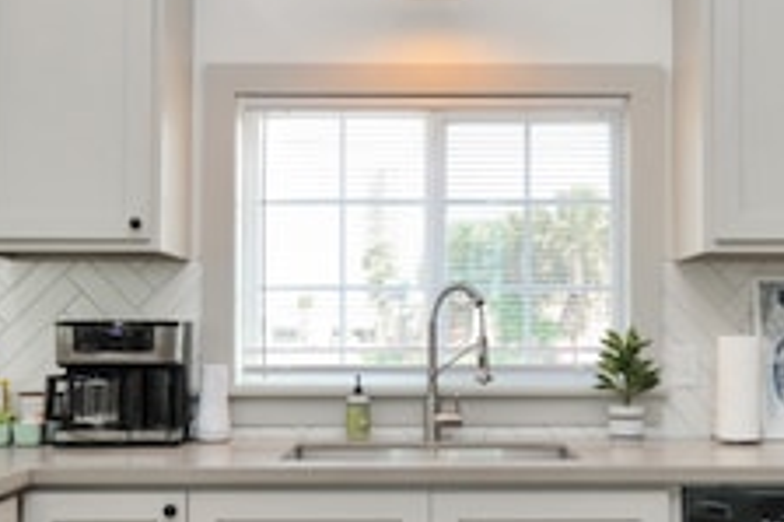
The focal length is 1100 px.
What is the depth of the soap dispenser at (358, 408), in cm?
312.2
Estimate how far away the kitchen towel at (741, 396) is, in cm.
297.7
